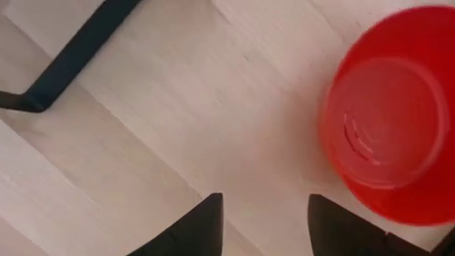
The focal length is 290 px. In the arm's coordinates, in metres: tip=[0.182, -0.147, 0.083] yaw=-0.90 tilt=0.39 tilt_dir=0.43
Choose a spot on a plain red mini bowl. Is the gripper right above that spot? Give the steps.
Plain red mini bowl: at (425, 113)
Spot straight below the gripper: (239, 191)
Offset right in the picture ≈ 0.137 m
Offset up in the picture ≈ 0.058 m
Picture right, in the arm's axes = (cos(yaw), sin(yaw)) = (cos(-0.90), sin(-0.90)) = (0.622, -0.783)
Picture up, in the arm's axes = (-sin(yaw), cos(yaw)) = (0.783, 0.622)
Move = offset right × picture right + offset up × picture up = 0.137 × (0.622, -0.783) + 0.058 × (0.783, 0.622) = (0.131, -0.071) m
Goal = tip + move = (0.182, -0.147) + (0.131, -0.071) = (0.313, -0.218) m
Distance to move = √(0.131² + (-0.071)²) = 0.149 m
Lined up (within 0.02 m)? 0.149 ≥ 0.02, so no
